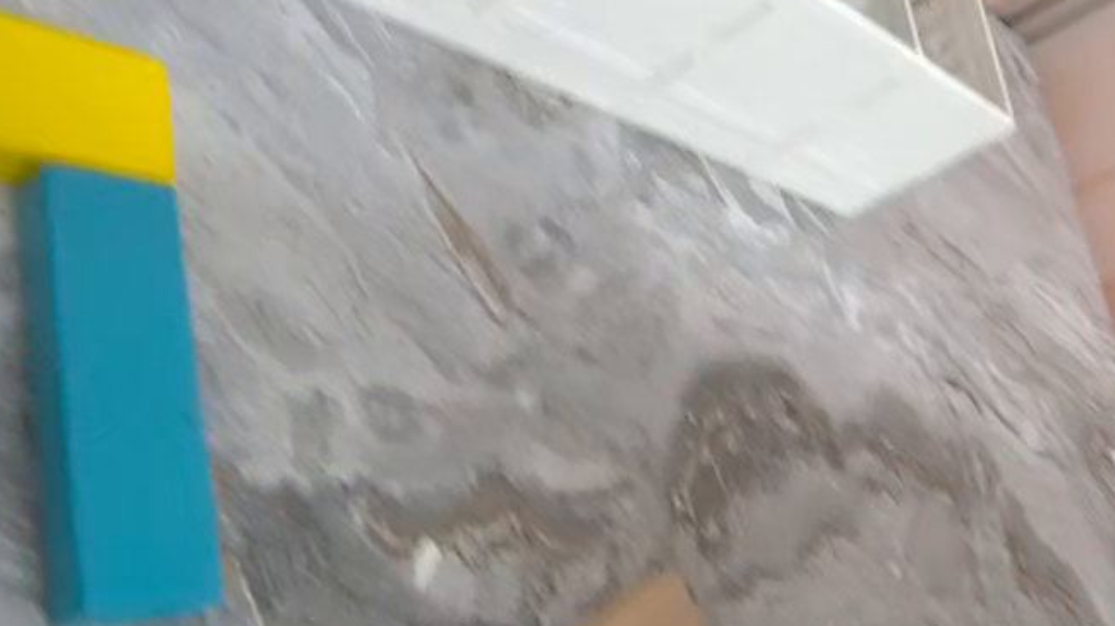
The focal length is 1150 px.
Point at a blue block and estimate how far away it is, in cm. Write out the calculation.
Pixel: (108, 313)
Edge pixels: (102, 174), (136, 619)
Span in the image = sqrt((136 - 102)^2 + (619 - 174)^2) = 446 px
Actual span: about 8.9 cm
Depth = focal length * actual span / span in the image = 1150 * 8.9 / 446 = 22.9 cm
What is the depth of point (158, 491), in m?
0.235
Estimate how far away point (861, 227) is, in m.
0.541
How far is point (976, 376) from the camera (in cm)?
58.1
